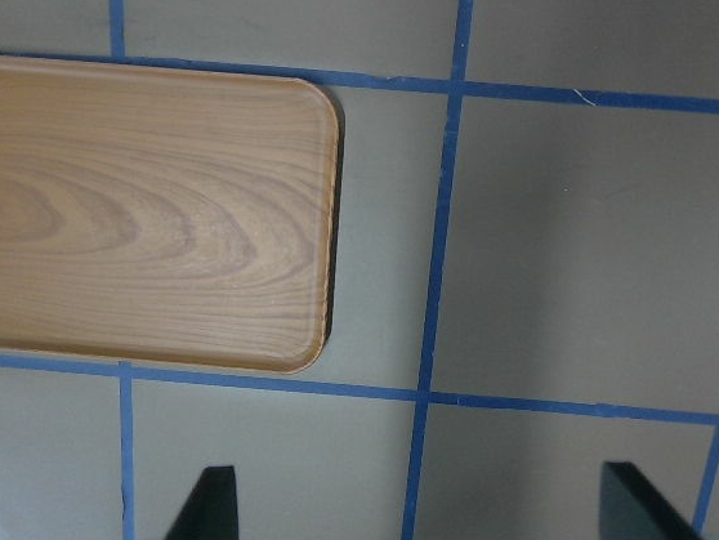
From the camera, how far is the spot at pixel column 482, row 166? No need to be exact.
44 cm
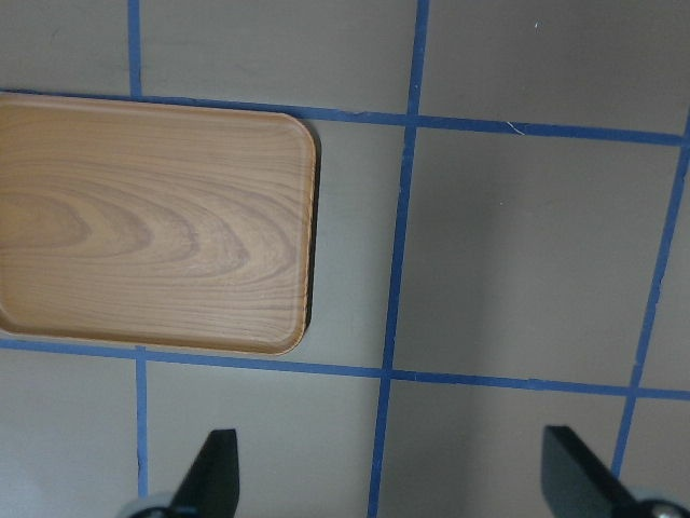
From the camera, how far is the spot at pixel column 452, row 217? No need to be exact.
46 cm
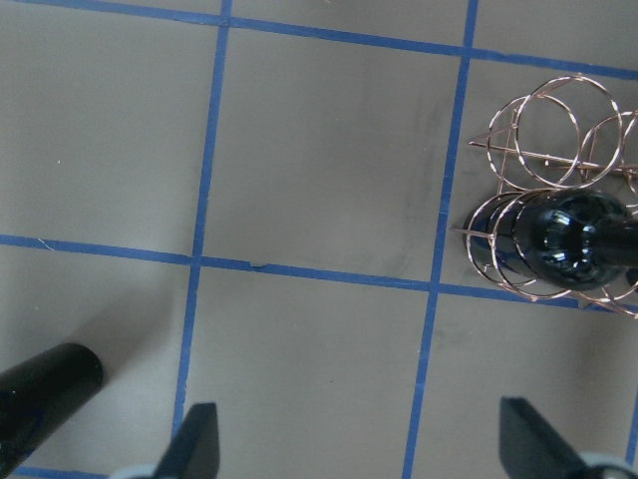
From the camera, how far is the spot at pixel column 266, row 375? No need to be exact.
48 cm
